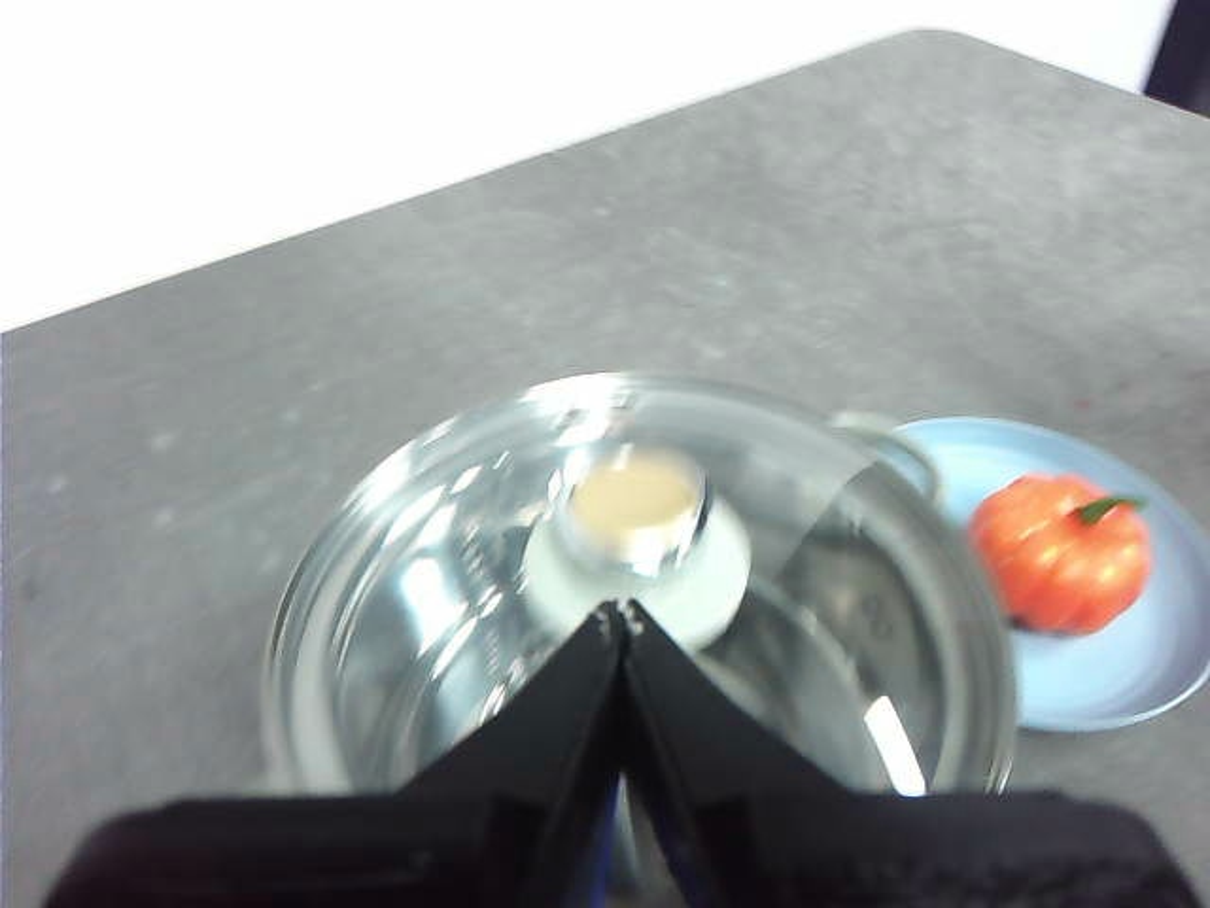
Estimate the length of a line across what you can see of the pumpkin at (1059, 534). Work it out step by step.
True span ≈ 7.9 cm
Edges: (1030, 476), (1105, 625)
Span in the image = √((1105 − 1030)² + (625 − 476)²) = 167 px
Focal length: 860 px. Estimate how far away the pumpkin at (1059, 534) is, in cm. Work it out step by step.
Depth = focal length × true span / span in the image = 860 × 7.9 / 167 = 40.7 cm
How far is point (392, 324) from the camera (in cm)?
66.0
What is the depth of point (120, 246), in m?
0.689
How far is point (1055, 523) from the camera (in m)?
0.413
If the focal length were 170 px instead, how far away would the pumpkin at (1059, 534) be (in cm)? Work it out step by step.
Depth = focal length × true span / span in the image = 170 × 7.9 / 167 = 8.0 cm
